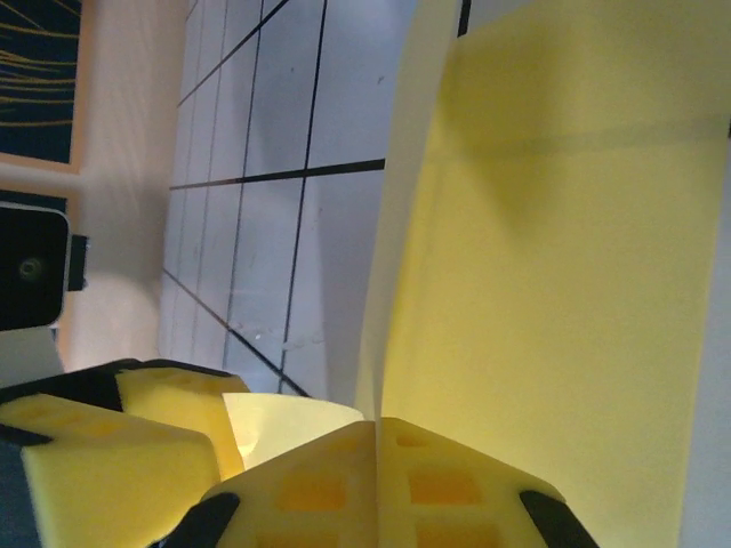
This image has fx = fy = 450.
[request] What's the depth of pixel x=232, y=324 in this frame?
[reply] 0.301 m
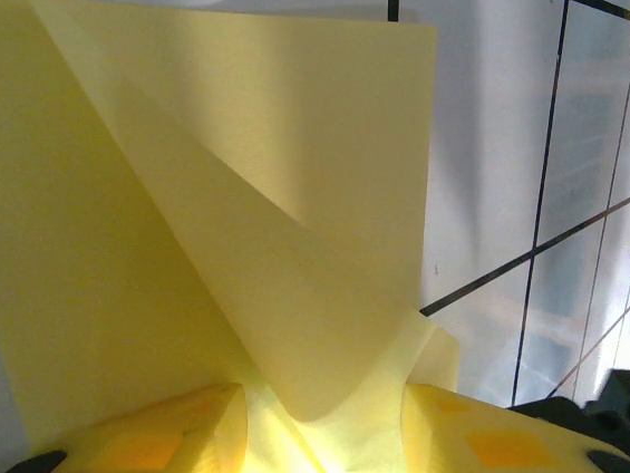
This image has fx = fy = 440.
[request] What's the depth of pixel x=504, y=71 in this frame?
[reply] 0.141 m
